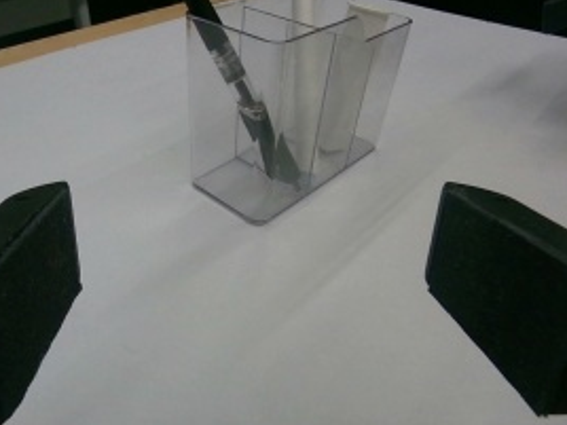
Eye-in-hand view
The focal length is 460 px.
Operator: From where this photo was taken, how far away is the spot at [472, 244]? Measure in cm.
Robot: 9.6
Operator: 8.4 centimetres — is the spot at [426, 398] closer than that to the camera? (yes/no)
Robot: no
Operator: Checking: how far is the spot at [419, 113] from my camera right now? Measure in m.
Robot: 0.387
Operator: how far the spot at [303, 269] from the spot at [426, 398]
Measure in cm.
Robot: 8.1
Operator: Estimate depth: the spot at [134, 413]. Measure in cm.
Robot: 16.7
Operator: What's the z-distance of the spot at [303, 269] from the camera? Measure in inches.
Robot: 9.3
